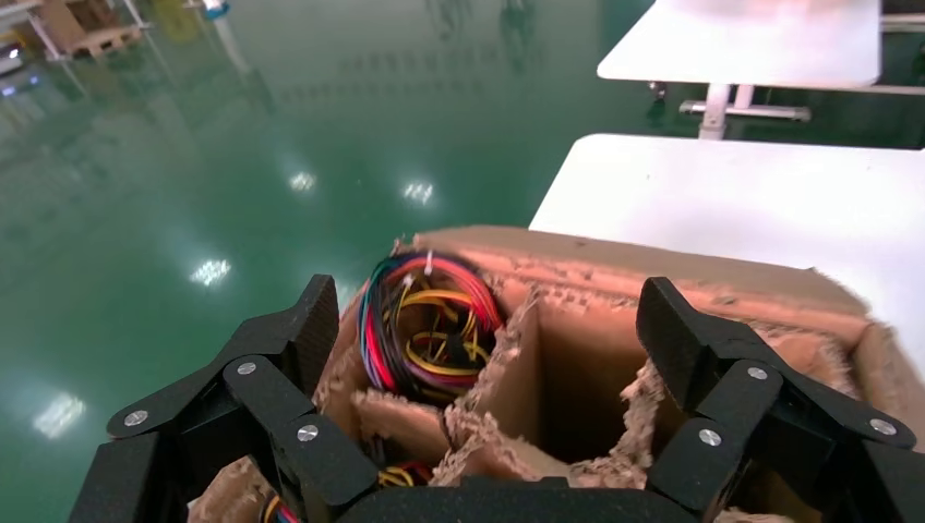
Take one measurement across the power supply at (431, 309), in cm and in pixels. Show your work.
Actual span ≈ 9.4 cm
Endpoints: (395, 394), (455, 256)
Span in the image = sqrt((455 - 395)^2 + (394 - 256)^2) = 150 px
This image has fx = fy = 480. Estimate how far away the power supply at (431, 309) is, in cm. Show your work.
Depth = focal length * actual span / span in the image = 480 * 9.4 / 150 = 30.1 cm
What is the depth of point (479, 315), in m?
0.303
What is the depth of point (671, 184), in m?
0.759
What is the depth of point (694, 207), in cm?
71.2
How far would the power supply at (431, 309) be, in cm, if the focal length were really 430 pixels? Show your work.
Depth = focal length * actual span / span in the image = 430 * 9.4 / 150 = 26.9 cm
